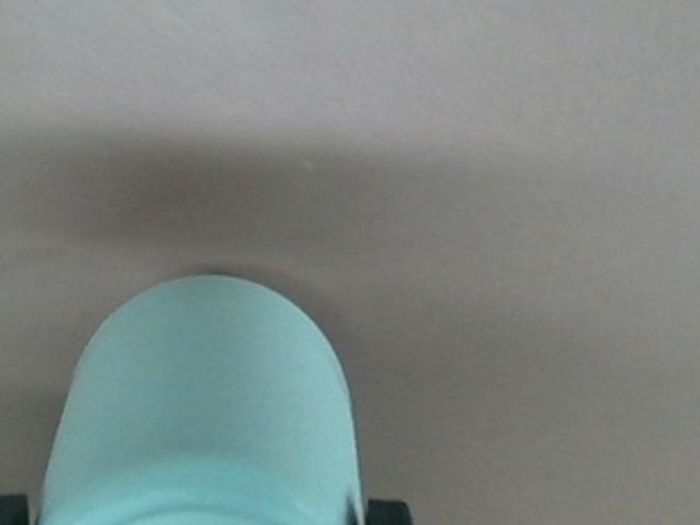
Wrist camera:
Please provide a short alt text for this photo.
Turquoise cup-like object above a plain surface
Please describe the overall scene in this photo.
A smooth, light turquoise object resembling a cup rises from the lower left edge of the frame, with small dark parts visible on either side of its base. Behind it is a plain, brownish-grey surface marked by soft, blurred shadows. The remainder of the view is largely empty.
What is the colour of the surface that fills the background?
Brownish grey
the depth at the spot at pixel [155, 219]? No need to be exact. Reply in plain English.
Somewhere near 25 centimeters.
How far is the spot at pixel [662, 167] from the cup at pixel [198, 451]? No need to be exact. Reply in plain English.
They're about 18 centimeters apart.
